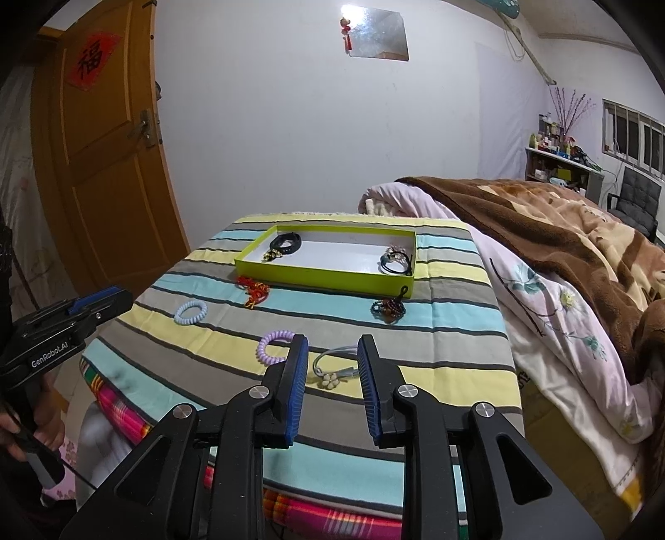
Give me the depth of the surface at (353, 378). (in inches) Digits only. 9.3
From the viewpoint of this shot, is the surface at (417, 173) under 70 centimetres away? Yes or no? No
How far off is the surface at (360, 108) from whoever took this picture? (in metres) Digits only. 1.228
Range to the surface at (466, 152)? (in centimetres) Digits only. 150.3
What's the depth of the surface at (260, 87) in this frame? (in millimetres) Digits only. 1049
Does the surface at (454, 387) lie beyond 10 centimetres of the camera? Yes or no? Yes
